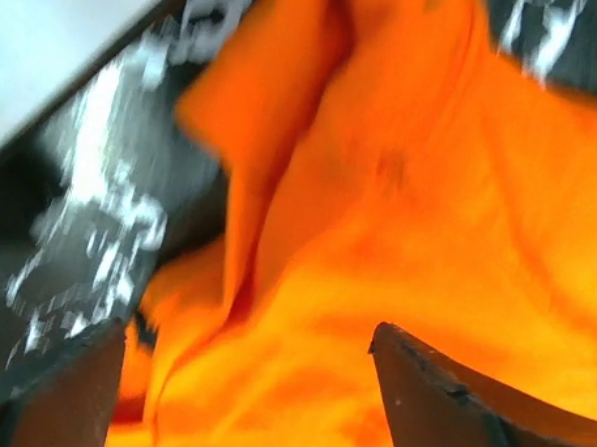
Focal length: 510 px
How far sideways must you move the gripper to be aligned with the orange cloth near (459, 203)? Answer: Something like 2.5 inches to the right.
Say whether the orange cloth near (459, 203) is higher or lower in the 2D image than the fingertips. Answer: In the 2D image, the orange cloth near (459, 203) appears higher than the fingertips.
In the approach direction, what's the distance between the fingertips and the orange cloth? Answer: 1.3 inches forward.
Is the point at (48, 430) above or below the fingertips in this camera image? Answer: In the camera image, the point at (48, 430) is below the fingertips.
